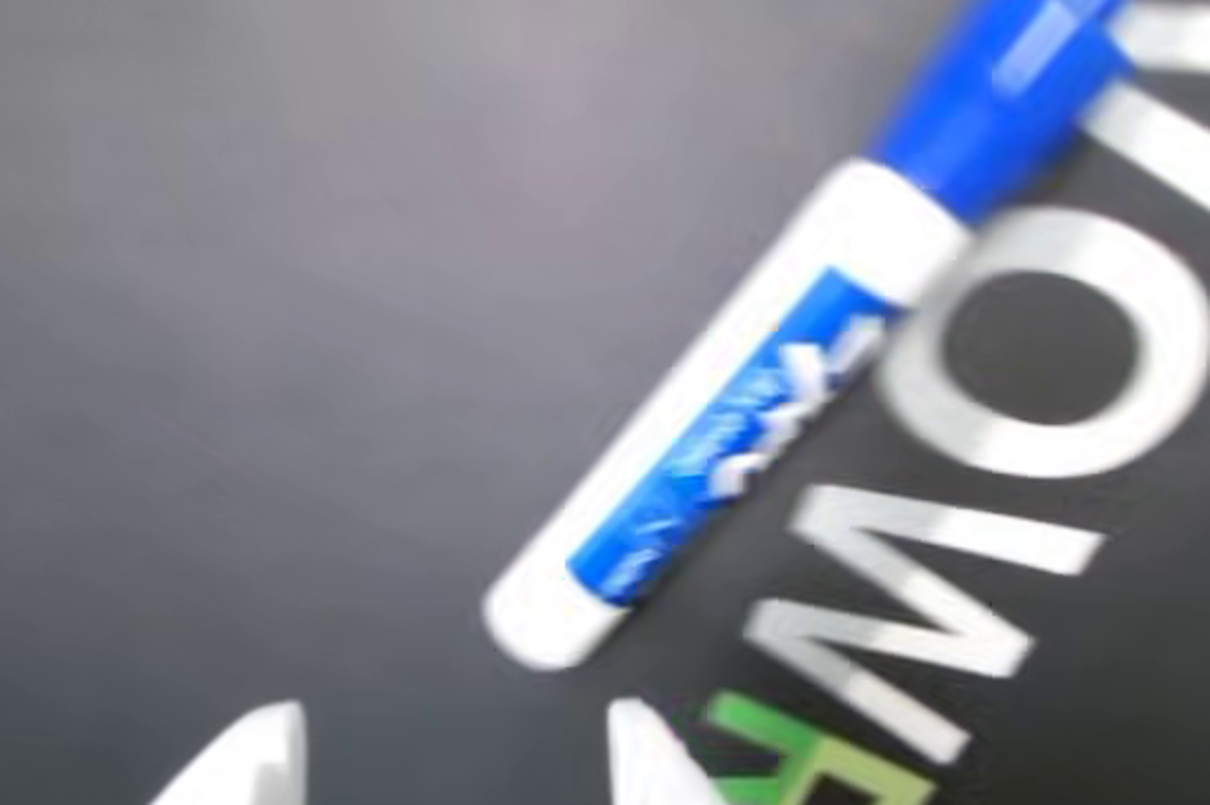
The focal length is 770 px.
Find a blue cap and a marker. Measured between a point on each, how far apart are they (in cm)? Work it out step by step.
Blue cap: pixel (997, 101), depth ≈ 8.4 cm
Marker: pixel (1026, 56), depth ≈ 8.2 cm
Difference in the image plane ≈ 0.4 cm
Depth difference = 8.4 - 8.2 = 0.2 cm
Straight-line distance = √(difference in the image plane² + depth difference²) = √(0.4² + 0.2²) = 0.4 cm
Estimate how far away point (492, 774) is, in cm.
16.3
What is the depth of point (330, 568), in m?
0.155
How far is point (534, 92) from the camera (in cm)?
11.2
